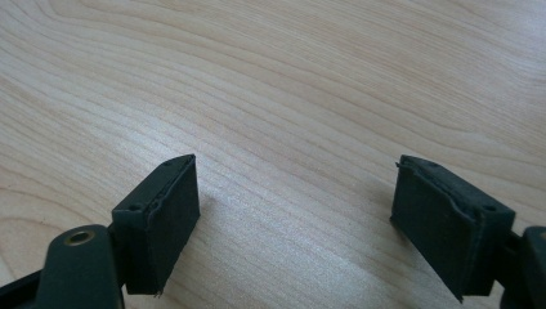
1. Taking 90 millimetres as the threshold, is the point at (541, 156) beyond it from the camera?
Yes
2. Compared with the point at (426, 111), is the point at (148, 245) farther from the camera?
No
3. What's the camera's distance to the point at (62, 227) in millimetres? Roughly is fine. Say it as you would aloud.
One hundred four millimetres
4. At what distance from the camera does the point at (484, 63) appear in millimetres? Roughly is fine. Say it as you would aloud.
One hundred forty-two millimetres
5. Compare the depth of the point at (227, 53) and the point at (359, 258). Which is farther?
The point at (227, 53)
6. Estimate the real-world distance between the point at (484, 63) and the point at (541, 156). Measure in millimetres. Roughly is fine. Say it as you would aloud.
Fifty-four millimetres
